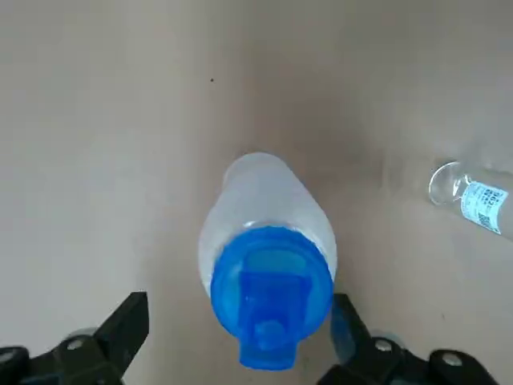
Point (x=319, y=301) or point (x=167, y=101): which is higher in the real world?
point (x=319, y=301)
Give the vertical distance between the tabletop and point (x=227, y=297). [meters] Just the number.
0.259
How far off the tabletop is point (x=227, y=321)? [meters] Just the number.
0.259
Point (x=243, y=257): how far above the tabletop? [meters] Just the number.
0.258
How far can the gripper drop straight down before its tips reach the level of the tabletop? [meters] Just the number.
0.239
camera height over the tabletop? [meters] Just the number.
0.379
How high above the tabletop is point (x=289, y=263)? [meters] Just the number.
0.261
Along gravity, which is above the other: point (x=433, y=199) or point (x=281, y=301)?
point (x=281, y=301)
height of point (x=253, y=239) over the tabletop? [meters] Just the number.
0.252
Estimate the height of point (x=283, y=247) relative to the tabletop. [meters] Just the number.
0.257
